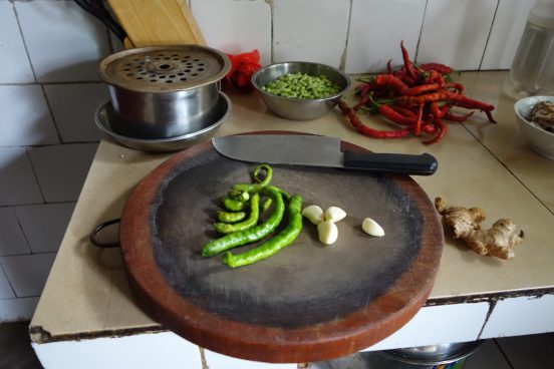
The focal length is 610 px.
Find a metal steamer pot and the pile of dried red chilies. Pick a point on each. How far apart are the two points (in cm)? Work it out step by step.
Metal steamer pot: pixel (164, 89), depth ≈ 83.8 cm
Pile of dried red chilies: pixel (412, 101), depth ≈ 102.8 cm
Gap in the image plane ≈ 38.6 cm
Depth gap = 102.8 − 83.8 = 19.0 cm
Total distance = √(gap in the image plane² + depth gap²) = √(38.6² + 19.0²) = 43.0 cm
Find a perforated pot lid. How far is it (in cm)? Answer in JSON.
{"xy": [164, 68], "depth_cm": 90.8}
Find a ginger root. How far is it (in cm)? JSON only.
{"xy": [476, 234], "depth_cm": 76.8}
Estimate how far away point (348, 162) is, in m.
0.840
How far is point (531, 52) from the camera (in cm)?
108.3
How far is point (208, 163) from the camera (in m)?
0.855
